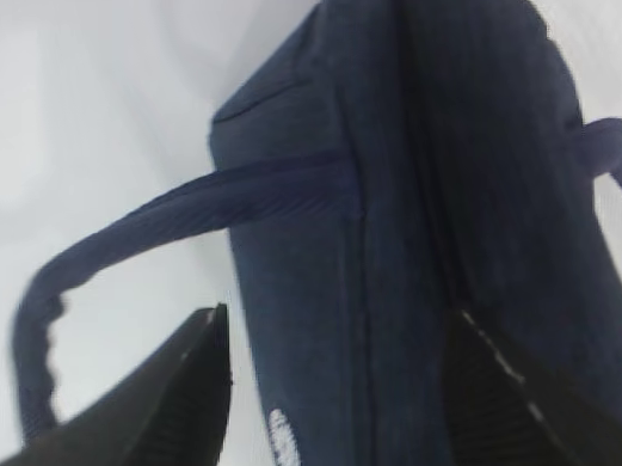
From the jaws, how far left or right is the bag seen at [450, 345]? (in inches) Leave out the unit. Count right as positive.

+0.8

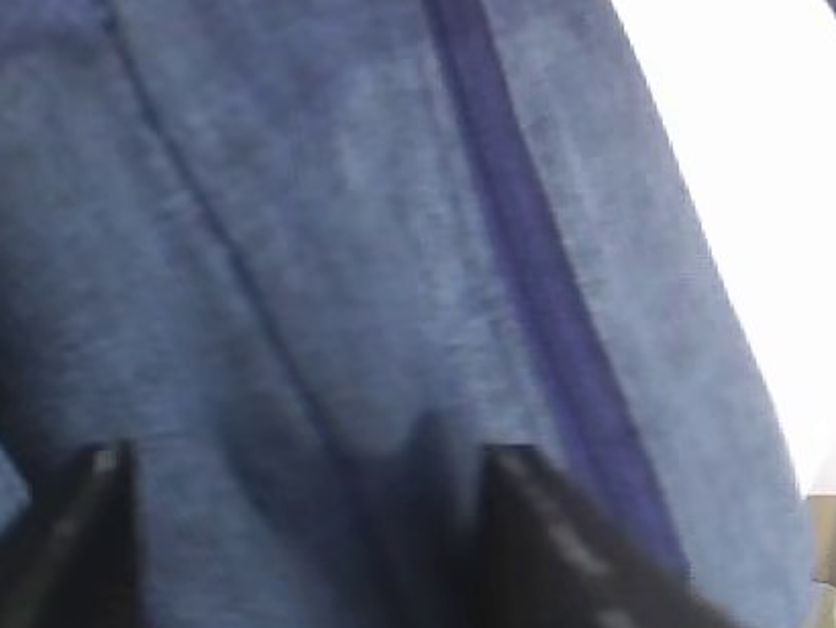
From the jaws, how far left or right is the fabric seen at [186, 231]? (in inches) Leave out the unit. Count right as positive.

-0.5

